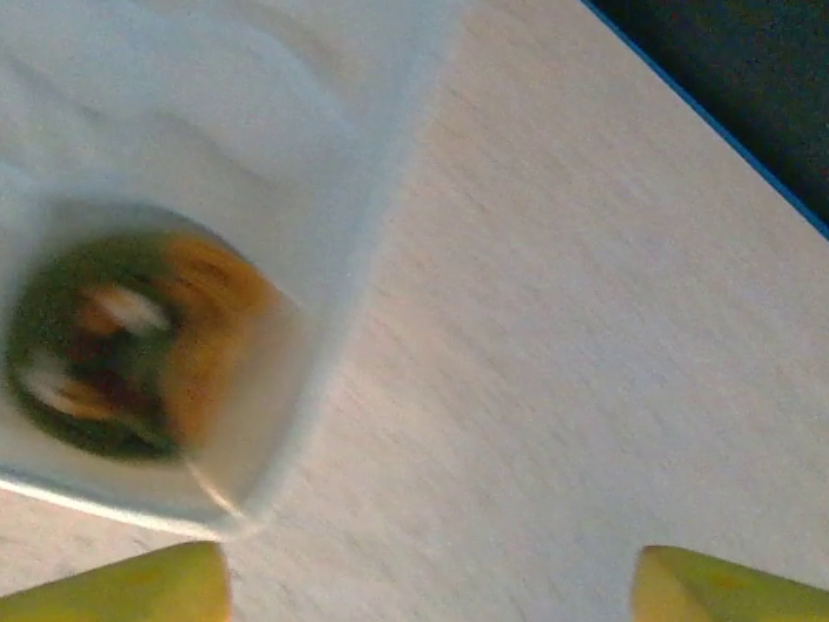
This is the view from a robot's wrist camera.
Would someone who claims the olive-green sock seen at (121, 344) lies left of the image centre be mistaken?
no
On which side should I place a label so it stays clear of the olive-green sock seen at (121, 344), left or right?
right
